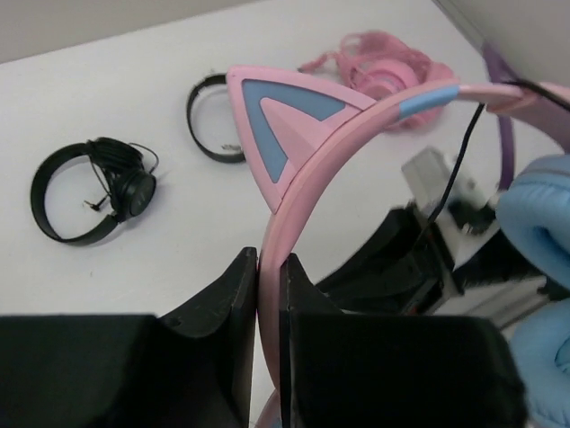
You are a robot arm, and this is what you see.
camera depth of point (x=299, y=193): 4.9 inches.
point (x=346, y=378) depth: 1.2 inches.
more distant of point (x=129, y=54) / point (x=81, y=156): Point (x=129, y=54).
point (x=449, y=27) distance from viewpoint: 29.3 inches.
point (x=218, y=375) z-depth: 2.2 inches.
